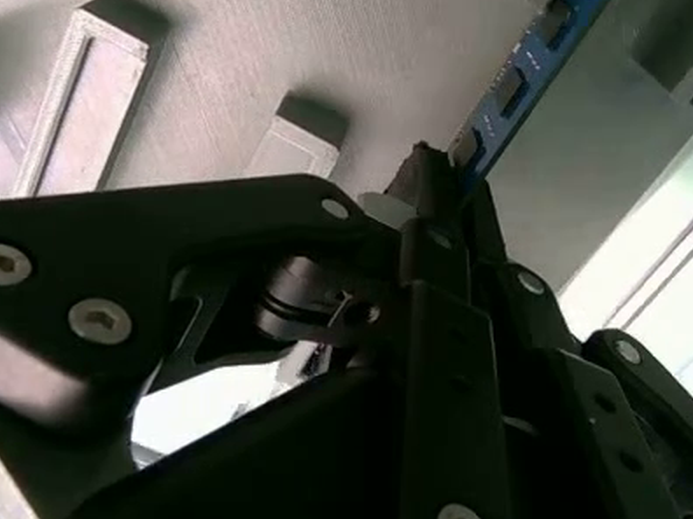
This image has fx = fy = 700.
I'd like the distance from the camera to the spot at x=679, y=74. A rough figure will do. About 13 centimeters
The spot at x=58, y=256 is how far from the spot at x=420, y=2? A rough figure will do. About 10 centimeters
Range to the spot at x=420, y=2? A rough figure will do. About 15 centimeters
